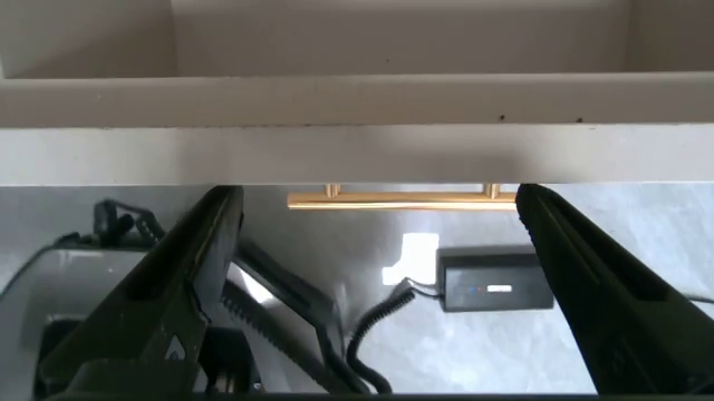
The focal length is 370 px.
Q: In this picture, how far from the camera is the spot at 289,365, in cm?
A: 51.0 cm
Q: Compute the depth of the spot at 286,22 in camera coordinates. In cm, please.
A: 25.8 cm
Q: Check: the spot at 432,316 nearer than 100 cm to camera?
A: yep
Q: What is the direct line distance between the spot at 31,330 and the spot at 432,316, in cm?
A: 69.0 cm
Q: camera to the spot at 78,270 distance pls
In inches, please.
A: 19.6 in
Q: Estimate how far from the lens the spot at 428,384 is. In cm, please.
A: 84.2 cm
